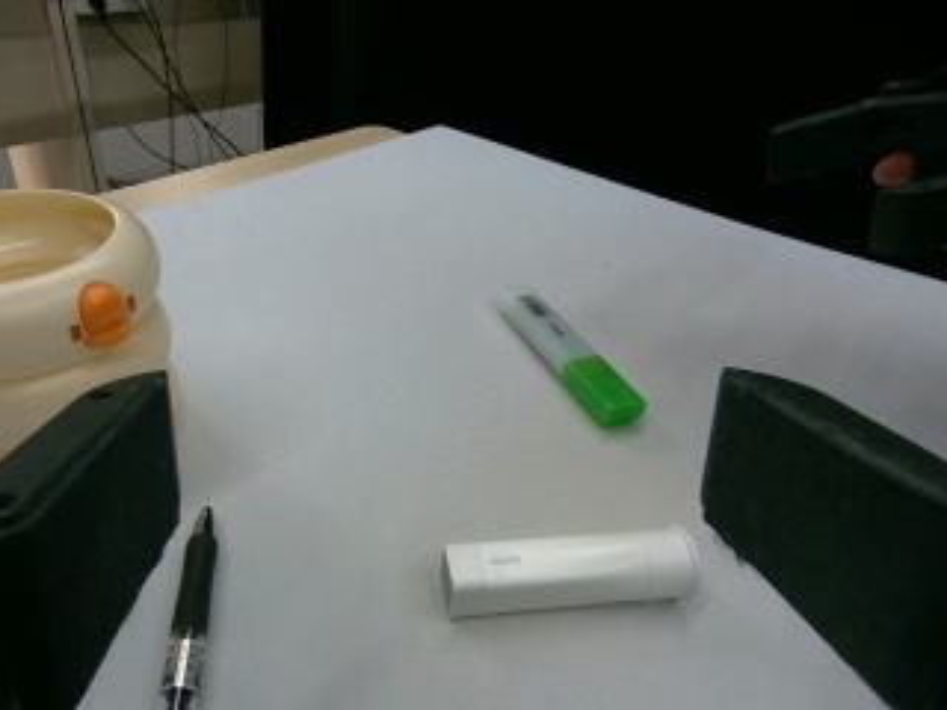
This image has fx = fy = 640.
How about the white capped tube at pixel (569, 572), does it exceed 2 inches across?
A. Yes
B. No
B.
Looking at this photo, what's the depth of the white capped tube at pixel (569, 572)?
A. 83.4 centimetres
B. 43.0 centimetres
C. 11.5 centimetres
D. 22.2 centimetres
D.
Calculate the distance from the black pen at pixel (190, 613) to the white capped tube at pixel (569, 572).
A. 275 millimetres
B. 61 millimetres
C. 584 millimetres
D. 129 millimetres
D.
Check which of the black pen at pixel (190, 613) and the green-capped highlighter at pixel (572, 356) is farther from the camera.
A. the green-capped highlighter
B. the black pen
A.
